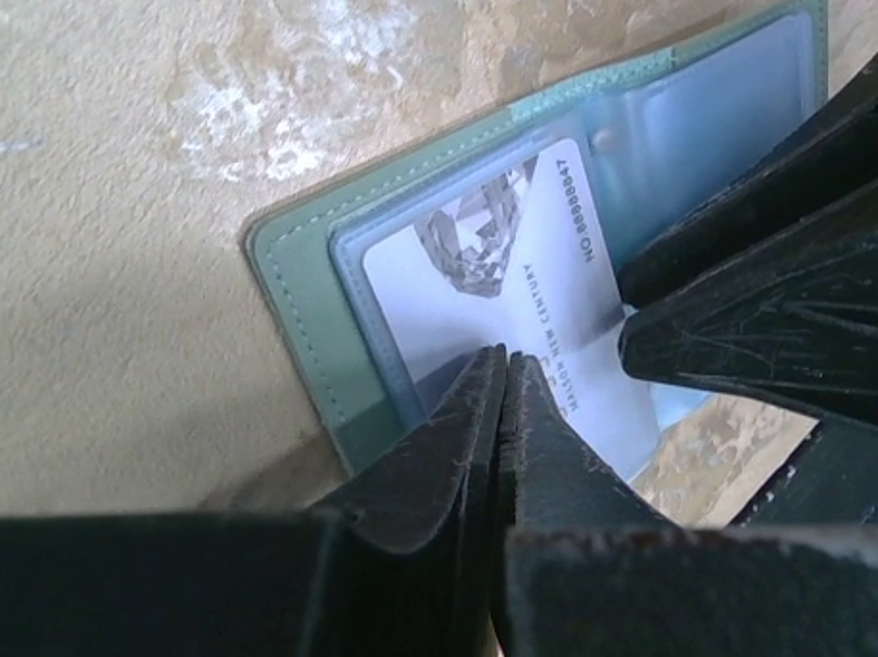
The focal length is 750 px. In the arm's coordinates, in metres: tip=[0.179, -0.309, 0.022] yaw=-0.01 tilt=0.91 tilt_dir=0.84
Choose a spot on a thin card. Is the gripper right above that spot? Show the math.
Thin card: pixel (507, 267)
Spot straight below the gripper: (468, 351)
Offset right in the picture ≈ 0.006 m
Offset up in the picture ≈ 0.018 m
Picture right, in the arm's axes = (cos(yaw), sin(yaw)) = (cos(-0.01), sin(-0.01)) = (1.000, -0.010)
Picture up, in the arm's axes = (-sin(yaw), cos(yaw)) = (0.010, 1.000)
Move = offset right * picture right + offset up * picture up = 0.006 * (1.000, -0.010) + 0.018 * (0.010, 1.000) = (0.006, 0.018) m
Goal = tip + move = (0.179, -0.309) + (0.006, 0.018) = (0.185, -0.291) m
Length of the move = sqrt(0.006^2 + 0.018^2) = 0.019 m
Lined up (within 0.02 m)? 0.019 < 0.02, so yes
